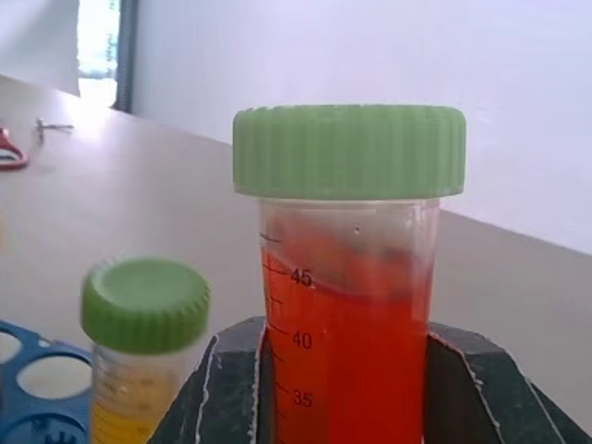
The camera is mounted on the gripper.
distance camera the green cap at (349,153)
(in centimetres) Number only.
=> 7.6
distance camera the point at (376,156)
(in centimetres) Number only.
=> 7.6
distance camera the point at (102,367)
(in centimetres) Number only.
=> 16.2
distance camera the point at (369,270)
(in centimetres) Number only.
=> 8.1
